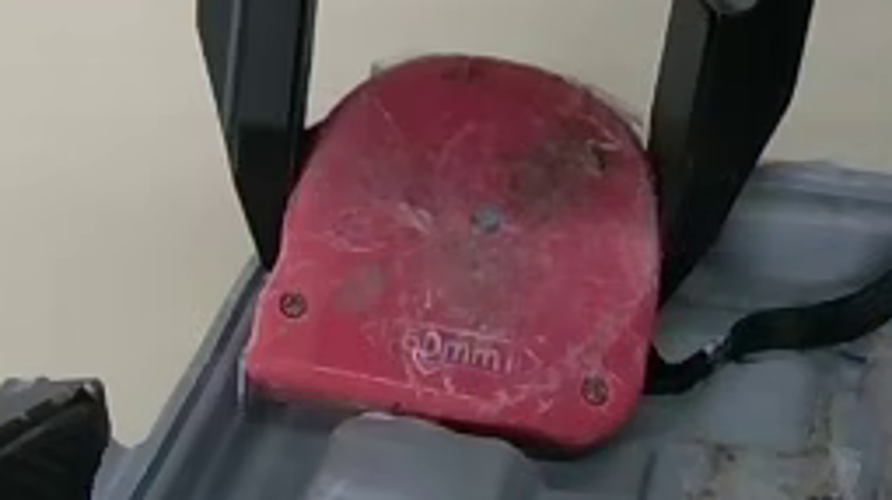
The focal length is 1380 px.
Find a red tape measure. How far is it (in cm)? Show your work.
Location: (463, 284)
Endpoints: (289, 212), (658, 277)
Size in the image = sqrt((658 - 289)^2 + (277 - 212)^2) = 375 px
Real size: about 5.6 cm
Distance = focal length * real size / size in the image = 1380 * 5.6 / 375 = 20.6 cm
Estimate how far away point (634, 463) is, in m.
0.20
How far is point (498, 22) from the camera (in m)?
0.32
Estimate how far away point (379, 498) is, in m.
0.20
